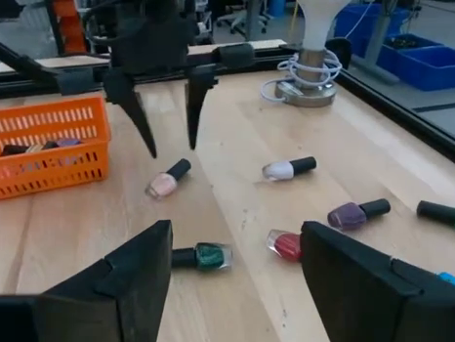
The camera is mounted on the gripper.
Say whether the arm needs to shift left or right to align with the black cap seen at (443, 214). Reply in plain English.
Aligning the TCP with the black cap seen at (443, 214) requires a shift to the right.
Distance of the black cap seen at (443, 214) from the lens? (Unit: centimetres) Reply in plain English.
Seen from the camera, the black cap seen at (443, 214) lies at a depth of 29.8 cm.
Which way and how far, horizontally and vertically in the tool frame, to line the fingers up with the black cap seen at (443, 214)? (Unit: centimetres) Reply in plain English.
The in-plane displacement from the gripper axis to the black cap seen at (443, 214) amounts to 21.8 cm to the right and 8.3 cm down.
